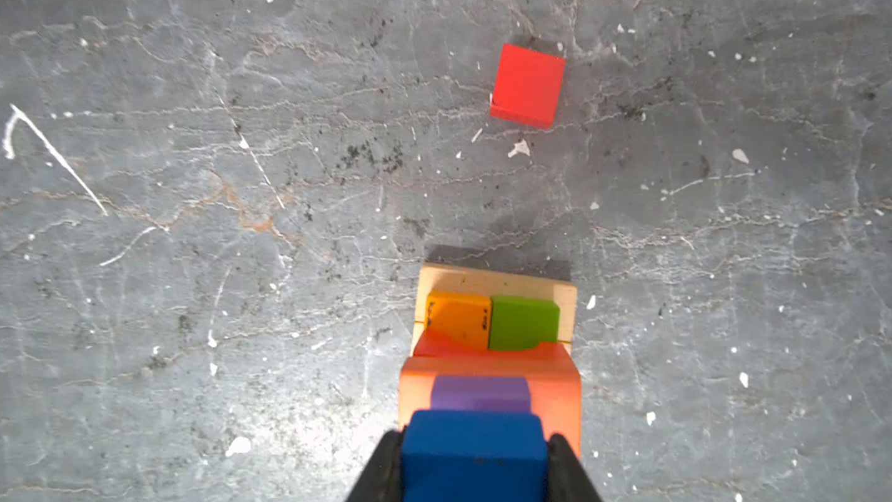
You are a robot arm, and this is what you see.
The true width of the red cube at (525, 84) is 3.0 centimeters.
The distance between the lens and the purple cube at (459, 392) is 11.6 centimeters.
In this photo, of the blue wood block at (475, 457) and the red cube at (525, 84), the one closer to the camera is the blue wood block.
